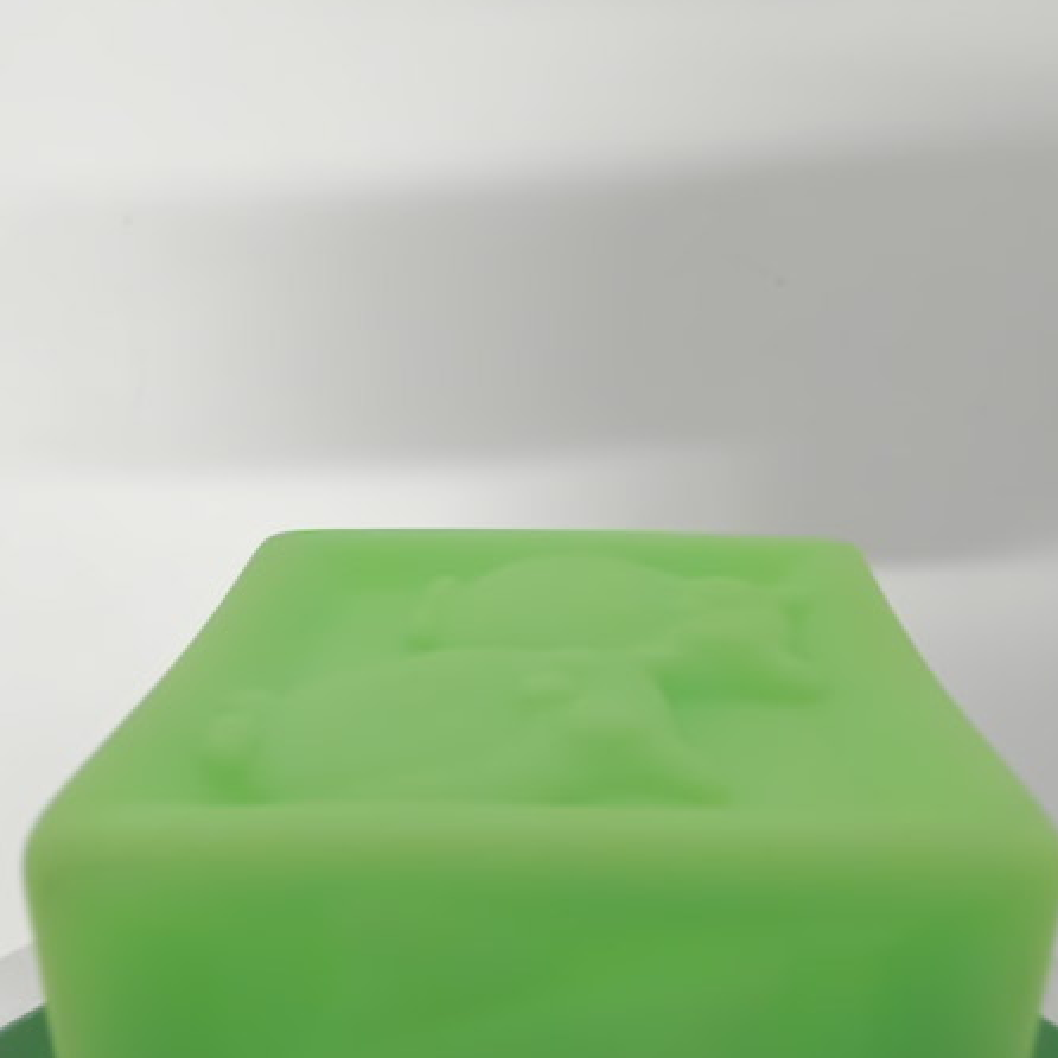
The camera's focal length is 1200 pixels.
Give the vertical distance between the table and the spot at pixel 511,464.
0 mm
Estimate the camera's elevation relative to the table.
211 mm
